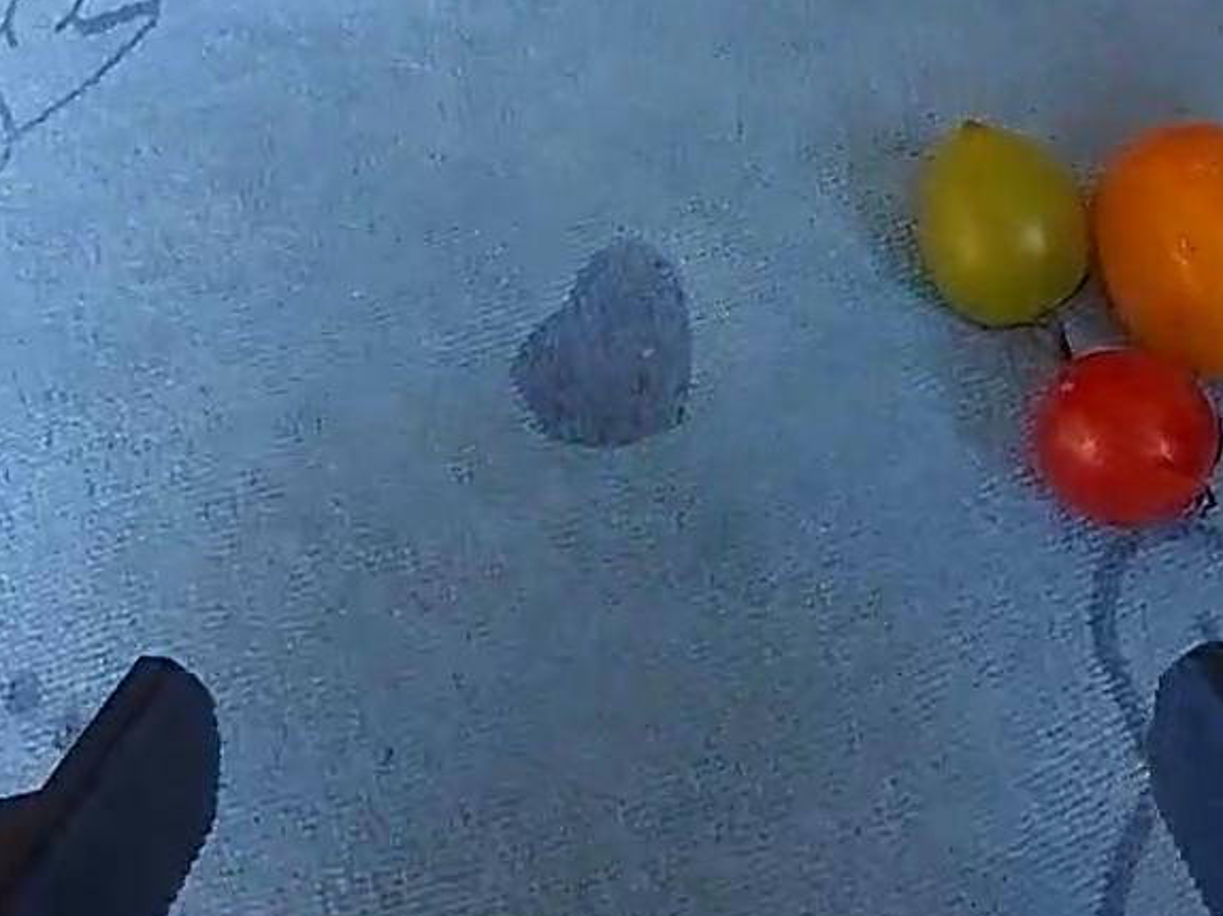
### Suppose the small red tomato at (x=1123, y=433) and a cup placed at the exact middle of the image trade positions. Which way does the cup travel, right or left?
A. right B. left
A.

### Would a robot that believes the orange fruit at (x=1204, y=248) is further right than the green fruit at (x=996, y=224) in this view be mistaken?
A. no B. yes
A.

### Which vertical rule-of-thirds line is the orange fruit at (x=1204, y=248) nearer to: left or right?
A. right B. left
A.

